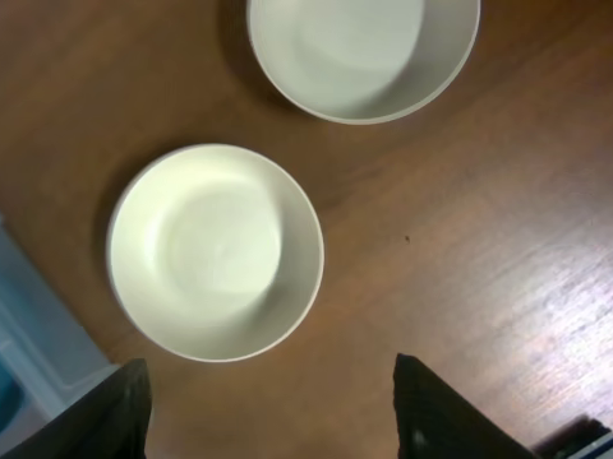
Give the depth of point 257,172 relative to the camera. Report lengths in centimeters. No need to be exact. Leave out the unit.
42

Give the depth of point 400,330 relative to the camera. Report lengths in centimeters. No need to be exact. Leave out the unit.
43

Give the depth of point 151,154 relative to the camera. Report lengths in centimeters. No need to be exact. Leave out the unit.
43

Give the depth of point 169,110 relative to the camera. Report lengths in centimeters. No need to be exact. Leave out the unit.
43

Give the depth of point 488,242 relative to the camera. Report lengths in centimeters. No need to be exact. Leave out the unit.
43

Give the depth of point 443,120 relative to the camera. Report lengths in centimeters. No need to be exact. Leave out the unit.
43

